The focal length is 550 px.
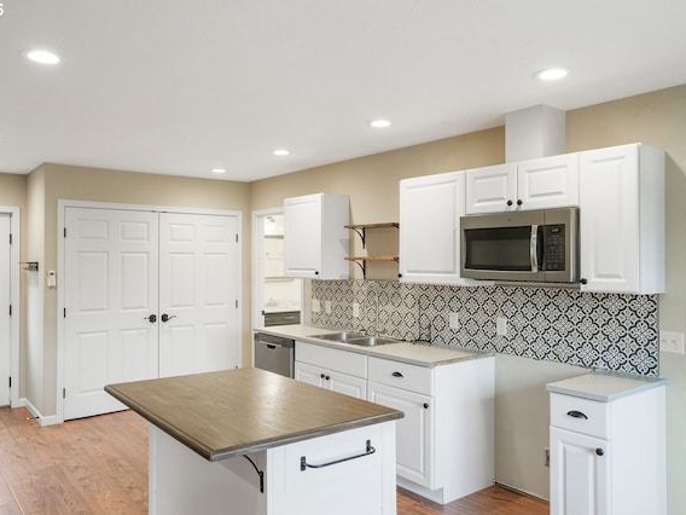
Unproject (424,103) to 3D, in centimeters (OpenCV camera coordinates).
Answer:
(48, -91, 327)

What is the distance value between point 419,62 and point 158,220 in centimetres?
396

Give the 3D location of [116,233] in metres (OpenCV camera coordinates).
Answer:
(-2.29, -0.24, 5.52)

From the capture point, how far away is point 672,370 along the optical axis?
293 cm

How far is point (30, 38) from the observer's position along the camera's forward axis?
230 cm

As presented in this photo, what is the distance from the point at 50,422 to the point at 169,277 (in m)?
1.77

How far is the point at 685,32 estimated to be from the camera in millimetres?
2268

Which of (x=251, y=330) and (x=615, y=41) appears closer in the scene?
(x=615, y=41)

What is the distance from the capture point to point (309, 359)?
4453 mm

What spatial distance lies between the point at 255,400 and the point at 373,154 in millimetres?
2884

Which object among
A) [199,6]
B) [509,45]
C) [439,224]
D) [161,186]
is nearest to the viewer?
[199,6]

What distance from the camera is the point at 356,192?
495cm

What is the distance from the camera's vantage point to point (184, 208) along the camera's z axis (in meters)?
5.93

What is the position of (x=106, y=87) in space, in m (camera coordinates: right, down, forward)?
(-1.28, -0.92, 2.95)

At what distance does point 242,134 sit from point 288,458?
2720 mm

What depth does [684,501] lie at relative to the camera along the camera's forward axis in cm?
291

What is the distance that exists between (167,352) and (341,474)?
4.17 metres

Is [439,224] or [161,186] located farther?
[161,186]

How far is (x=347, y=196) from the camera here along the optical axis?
5029 mm

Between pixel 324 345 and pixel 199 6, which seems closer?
pixel 199 6

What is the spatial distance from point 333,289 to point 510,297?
192 cm

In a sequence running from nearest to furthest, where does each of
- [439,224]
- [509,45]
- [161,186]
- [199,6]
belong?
[199,6]
[509,45]
[439,224]
[161,186]

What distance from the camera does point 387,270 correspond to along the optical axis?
4608 mm
